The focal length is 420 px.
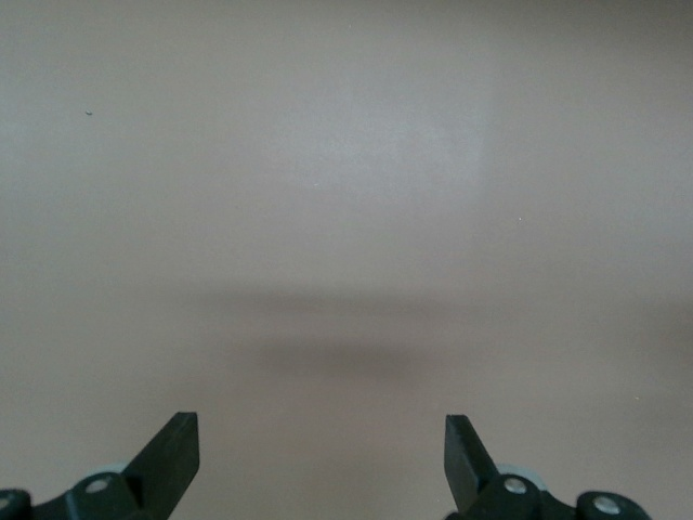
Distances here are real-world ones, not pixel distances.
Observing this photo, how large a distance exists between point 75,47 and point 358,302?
0.492 meters

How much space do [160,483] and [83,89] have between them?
585 mm

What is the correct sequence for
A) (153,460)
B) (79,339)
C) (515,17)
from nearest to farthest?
(153,460)
(515,17)
(79,339)

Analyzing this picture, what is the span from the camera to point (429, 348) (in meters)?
0.581

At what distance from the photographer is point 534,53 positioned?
52.7 cm

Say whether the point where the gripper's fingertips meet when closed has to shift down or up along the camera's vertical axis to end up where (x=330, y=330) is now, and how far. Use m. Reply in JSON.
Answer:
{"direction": "down", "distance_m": 0.029}

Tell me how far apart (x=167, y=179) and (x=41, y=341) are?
0.295 metres

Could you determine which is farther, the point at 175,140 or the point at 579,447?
the point at 579,447

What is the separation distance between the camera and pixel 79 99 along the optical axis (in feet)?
1.772

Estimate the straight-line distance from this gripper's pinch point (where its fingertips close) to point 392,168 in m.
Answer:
0.433

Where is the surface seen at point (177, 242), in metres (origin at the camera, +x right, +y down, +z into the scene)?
(-0.233, -0.030, 0.565)

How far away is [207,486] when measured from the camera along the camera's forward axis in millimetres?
613

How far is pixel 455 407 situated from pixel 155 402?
1.402 feet

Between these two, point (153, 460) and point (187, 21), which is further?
point (187, 21)

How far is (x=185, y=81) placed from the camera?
1.759 feet

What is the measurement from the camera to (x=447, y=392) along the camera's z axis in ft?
1.934

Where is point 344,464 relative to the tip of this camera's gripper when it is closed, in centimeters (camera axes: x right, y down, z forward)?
(0.3, 22.7, 44.2)

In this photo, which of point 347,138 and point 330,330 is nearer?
point 347,138

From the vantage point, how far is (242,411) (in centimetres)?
59.7

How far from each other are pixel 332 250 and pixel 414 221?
0.115m

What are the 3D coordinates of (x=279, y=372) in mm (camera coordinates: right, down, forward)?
(-98, 151, 588)

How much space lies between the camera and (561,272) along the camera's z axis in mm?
565

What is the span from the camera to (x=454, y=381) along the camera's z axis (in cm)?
58.7

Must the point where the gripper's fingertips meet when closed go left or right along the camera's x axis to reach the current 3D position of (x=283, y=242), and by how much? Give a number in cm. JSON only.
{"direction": "left", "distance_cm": 7.9}

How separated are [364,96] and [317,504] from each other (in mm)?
578

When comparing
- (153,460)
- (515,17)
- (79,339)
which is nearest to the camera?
(153,460)

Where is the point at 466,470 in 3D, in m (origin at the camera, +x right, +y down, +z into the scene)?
(0.034, 0.060, 0.122)
